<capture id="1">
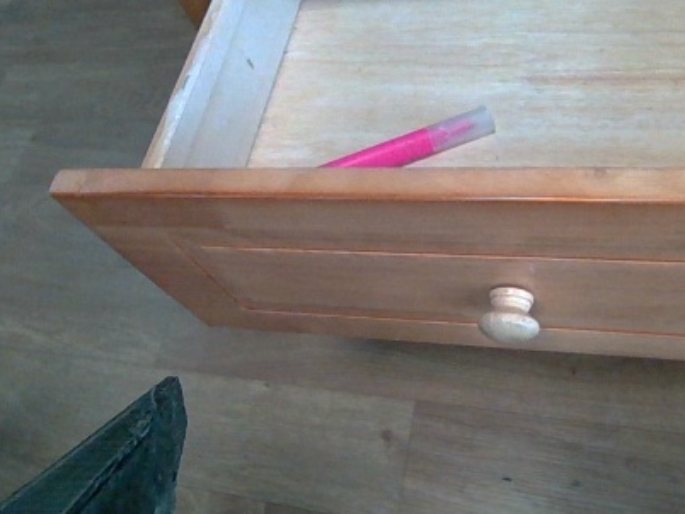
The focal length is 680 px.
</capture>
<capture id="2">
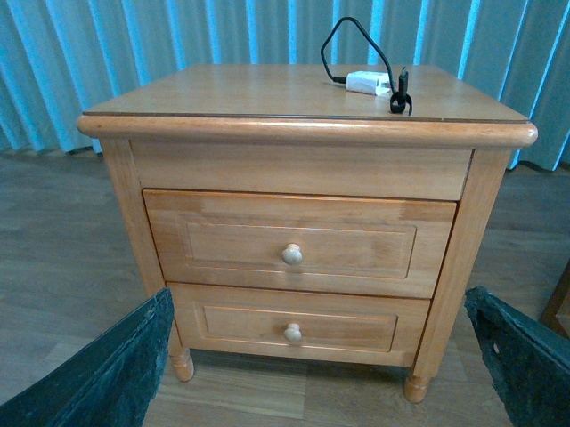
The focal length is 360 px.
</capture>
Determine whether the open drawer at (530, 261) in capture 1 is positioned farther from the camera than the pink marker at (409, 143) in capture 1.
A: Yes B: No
B
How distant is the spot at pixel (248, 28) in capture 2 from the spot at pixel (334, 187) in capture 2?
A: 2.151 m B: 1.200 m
B
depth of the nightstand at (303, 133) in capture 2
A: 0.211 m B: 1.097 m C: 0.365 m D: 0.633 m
C
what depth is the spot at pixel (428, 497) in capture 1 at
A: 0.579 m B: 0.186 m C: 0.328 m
A
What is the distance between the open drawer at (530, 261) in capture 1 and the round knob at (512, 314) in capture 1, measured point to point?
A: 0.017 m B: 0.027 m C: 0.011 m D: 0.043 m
B
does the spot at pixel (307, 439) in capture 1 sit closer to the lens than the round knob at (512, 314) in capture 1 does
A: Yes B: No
B
